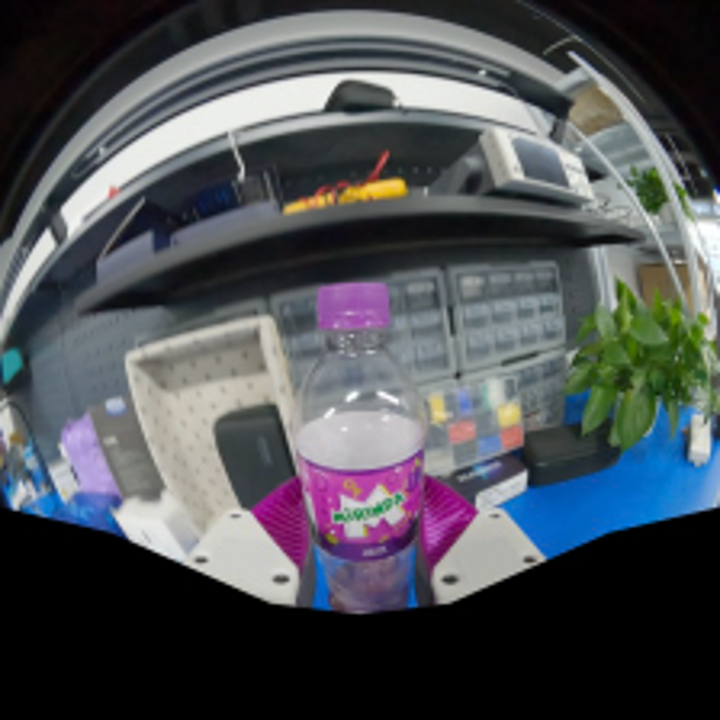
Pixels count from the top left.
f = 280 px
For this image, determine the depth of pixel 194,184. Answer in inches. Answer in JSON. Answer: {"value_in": 16.1}
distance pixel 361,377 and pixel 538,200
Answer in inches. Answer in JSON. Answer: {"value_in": 16.4}
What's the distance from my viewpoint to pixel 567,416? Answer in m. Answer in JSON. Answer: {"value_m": 0.558}
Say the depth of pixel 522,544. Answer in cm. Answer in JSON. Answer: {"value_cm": 6.6}
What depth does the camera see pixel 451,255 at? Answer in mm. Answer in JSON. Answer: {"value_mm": 590}
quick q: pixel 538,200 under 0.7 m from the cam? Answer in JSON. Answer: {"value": true}
